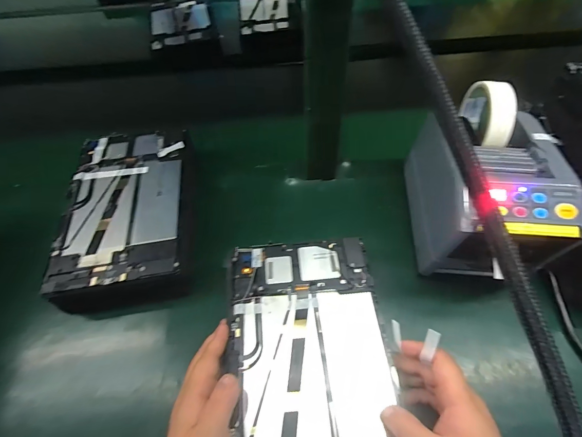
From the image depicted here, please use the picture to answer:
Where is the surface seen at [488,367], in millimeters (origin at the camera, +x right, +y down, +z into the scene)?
(201, 151, 334)

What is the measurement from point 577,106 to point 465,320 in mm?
273

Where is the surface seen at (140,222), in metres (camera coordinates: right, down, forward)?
(-0.178, 0.005, 0.388)

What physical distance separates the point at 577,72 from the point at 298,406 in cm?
46.6

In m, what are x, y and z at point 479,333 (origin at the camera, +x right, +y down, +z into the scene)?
(0.201, 0.123, 0.353)

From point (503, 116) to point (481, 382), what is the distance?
10.43 inches

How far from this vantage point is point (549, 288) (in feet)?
1.218

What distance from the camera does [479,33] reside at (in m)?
1.372

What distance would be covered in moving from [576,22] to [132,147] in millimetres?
1762

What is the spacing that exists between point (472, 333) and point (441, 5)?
1449mm

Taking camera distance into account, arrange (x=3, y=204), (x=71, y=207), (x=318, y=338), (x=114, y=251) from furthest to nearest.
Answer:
(x=3, y=204)
(x=71, y=207)
(x=114, y=251)
(x=318, y=338)

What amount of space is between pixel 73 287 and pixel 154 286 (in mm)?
77

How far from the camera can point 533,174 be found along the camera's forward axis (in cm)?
31.5

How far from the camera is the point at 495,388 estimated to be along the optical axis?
323mm

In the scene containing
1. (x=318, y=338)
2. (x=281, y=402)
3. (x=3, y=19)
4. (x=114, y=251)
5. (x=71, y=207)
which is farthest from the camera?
(x=3, y=19)

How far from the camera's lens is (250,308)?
0.332 m

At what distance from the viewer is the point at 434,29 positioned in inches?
54.54

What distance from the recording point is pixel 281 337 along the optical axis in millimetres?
316

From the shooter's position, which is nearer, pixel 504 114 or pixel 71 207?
pixel 504 114

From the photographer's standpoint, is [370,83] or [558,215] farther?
[370,83]

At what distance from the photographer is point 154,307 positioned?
1.184 ft

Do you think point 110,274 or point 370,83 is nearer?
point 110,274

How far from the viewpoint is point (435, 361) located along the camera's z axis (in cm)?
27.1
